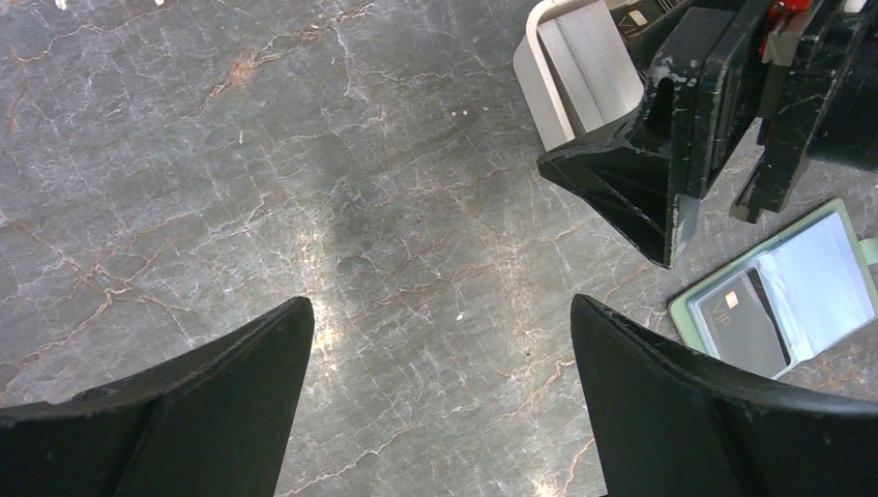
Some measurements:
Query: Lateral offset direction of the black VIP card @ (736,310) relative to the TCP: left or right?
[a] right [b] left
Result: [a] right
Query: How much more forward travel do the fingers need to be level with the black VIP card @ (736,310)?
[a] 41 mm [b] 88 mm
Result: [b] 88 mm
